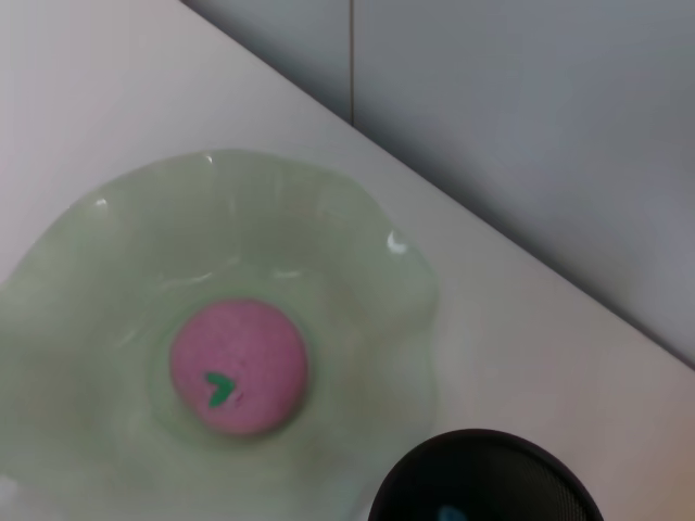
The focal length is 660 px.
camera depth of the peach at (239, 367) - 12 in
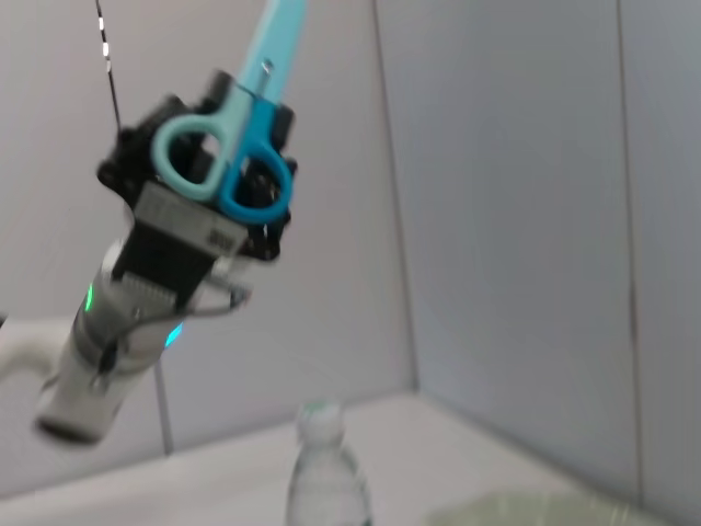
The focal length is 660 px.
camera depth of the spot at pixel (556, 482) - 28 in
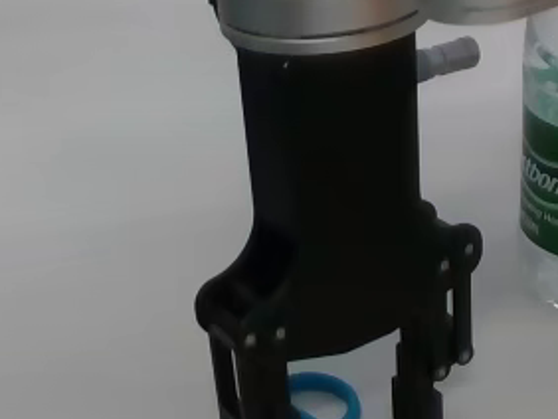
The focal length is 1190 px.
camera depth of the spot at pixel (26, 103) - 25 in
